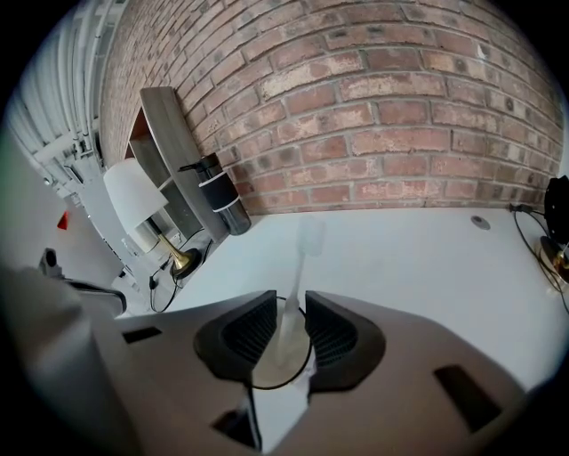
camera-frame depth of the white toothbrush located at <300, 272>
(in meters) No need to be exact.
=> 0.25 meters
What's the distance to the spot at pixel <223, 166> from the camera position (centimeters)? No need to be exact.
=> 41 centimeters
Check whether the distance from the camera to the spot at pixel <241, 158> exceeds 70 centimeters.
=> No
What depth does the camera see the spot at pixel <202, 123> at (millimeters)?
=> 327 millimeters
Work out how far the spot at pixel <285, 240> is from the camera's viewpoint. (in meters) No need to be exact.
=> 0.34 meters
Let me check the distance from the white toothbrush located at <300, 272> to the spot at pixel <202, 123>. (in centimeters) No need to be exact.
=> 52 centimeters
